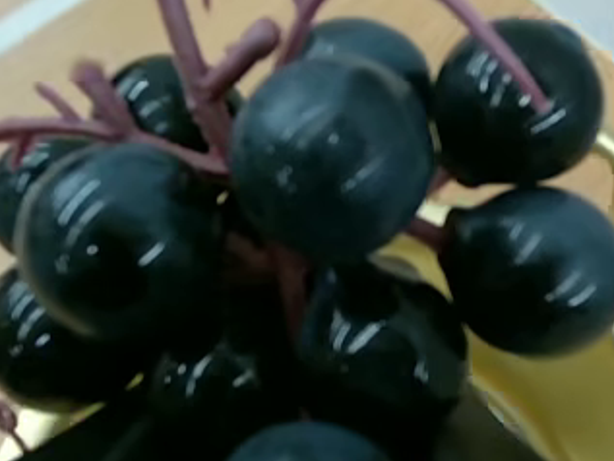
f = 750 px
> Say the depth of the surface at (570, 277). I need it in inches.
3.5
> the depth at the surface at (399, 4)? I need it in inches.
11.6
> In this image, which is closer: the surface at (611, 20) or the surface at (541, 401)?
surface at (541, 401)
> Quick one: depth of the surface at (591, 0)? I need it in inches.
10.9
